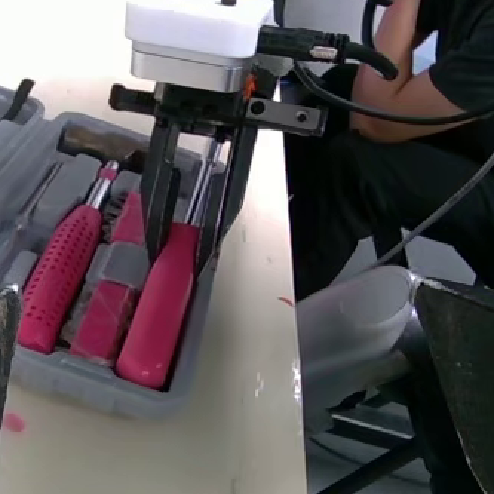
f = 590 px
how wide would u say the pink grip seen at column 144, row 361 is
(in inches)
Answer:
I'd estimate 0.8 inches.
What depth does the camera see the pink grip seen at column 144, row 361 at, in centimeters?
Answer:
It's roughly 24.0 centimeters from the lens.
